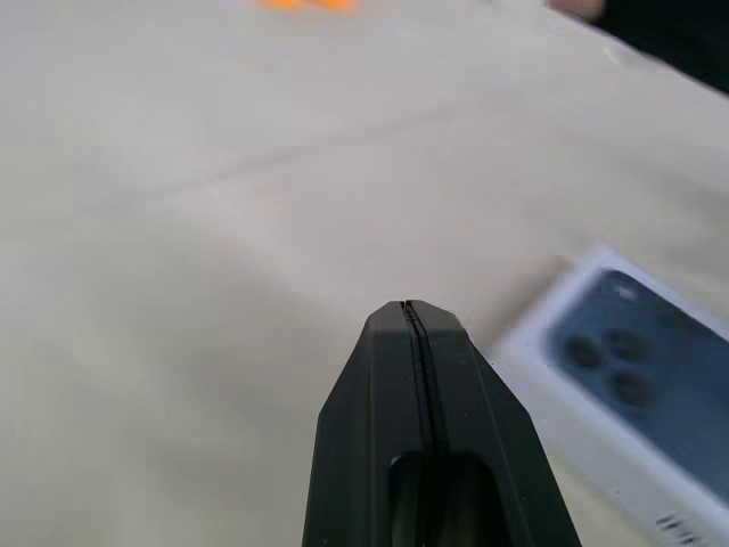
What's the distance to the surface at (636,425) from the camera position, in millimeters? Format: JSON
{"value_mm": 166}

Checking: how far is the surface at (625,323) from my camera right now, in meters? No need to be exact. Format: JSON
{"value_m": 0.19}

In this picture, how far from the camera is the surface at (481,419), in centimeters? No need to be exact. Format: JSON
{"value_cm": 6}

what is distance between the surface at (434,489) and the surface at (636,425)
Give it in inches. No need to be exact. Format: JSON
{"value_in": 6}

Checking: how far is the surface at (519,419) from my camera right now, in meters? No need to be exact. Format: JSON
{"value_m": 0.06}

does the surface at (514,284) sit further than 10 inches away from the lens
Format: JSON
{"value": false}

